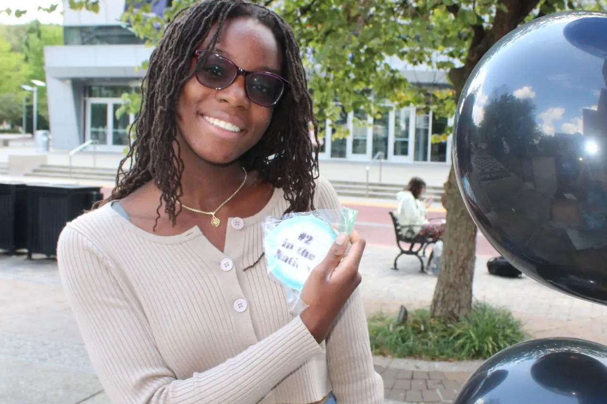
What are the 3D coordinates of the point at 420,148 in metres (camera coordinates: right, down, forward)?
(4.61, -2.11, 27.47)

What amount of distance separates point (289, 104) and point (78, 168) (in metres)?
25.9

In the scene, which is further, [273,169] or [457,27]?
[457,27]

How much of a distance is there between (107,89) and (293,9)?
29.4 m

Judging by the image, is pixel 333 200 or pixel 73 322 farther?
pixel 73 322

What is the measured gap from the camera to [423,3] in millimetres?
5333

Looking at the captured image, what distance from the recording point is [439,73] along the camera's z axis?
16032 millimetres

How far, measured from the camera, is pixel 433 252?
946 cm

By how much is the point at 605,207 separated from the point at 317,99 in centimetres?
525

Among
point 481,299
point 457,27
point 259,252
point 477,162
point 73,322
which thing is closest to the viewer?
point 477,162

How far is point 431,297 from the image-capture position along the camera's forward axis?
802cm

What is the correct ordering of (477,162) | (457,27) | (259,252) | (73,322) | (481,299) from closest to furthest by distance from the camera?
(477,162) < (259,252) < (457,27) < (73,322) < (481,299)

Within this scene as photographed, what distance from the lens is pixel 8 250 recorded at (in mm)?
9556

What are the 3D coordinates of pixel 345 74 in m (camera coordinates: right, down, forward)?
(0.37, -1.09, 6.02)

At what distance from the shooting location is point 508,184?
1220mm

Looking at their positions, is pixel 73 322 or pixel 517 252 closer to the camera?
pixel 517 252

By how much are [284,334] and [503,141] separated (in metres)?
0.53

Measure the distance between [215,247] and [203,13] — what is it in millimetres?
497

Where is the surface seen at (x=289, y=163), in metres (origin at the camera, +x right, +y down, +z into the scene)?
(-0.03, -0.09, 1.65)

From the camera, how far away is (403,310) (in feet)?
19.9

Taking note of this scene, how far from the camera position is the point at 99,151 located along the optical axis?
3317cm

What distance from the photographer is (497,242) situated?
4.36 feet

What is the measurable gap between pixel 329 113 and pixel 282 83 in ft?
16.8
